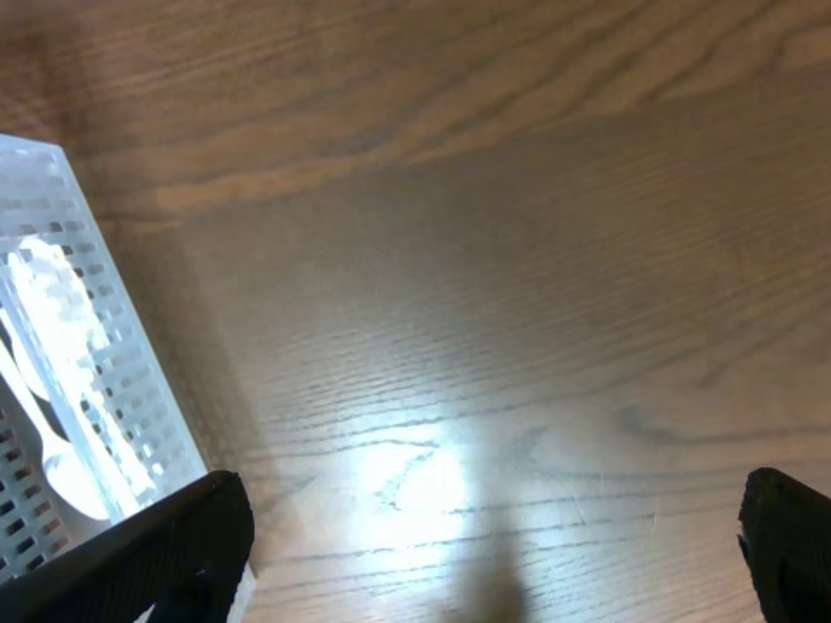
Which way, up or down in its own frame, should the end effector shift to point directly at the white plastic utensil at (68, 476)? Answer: Down
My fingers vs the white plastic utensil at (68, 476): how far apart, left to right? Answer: Left 277 mm
